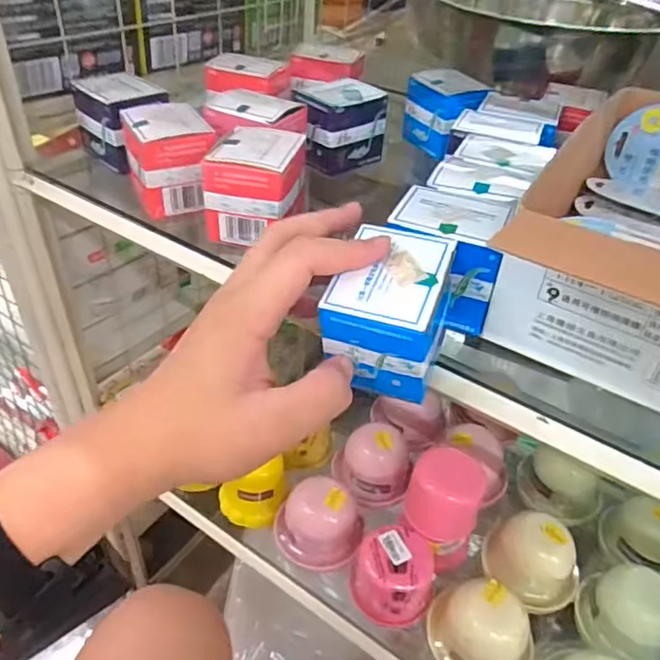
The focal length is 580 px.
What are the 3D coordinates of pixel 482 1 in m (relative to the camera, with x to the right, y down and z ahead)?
(0.170, -0.366, 0.650)

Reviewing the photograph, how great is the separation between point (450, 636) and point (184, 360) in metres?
0.390

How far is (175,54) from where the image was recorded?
0.618 meters

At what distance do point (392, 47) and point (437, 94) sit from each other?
15.64 inches

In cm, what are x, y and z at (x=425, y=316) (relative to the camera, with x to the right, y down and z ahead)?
(4.4, -0.6, 26.6)

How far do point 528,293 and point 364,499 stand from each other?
42.2 centimetres

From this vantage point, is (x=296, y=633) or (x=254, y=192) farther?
(x=296, y=633)

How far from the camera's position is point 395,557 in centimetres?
53.3

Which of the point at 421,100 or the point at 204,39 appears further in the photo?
the point at 204,39

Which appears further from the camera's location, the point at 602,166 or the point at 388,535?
the point at 388,535

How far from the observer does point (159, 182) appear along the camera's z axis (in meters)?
0.410

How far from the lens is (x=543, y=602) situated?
0.570 m

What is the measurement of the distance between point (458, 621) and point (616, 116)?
1.452ft

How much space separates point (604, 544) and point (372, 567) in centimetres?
27.0

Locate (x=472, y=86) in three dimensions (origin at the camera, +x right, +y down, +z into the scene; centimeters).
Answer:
(12.9, -22.0, 52.9)

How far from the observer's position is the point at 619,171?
48.6 centimetres

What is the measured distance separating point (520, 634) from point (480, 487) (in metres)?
0.125

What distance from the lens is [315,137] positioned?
48.9 cm

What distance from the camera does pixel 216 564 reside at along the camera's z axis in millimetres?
984

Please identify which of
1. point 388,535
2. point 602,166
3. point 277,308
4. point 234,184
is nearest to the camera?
point 277,308

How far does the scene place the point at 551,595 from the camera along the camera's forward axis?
57.2 cm

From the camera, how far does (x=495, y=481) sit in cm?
65.0

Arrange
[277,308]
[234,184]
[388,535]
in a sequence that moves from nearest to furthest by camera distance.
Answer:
[277,308], [234,184], [388,535]
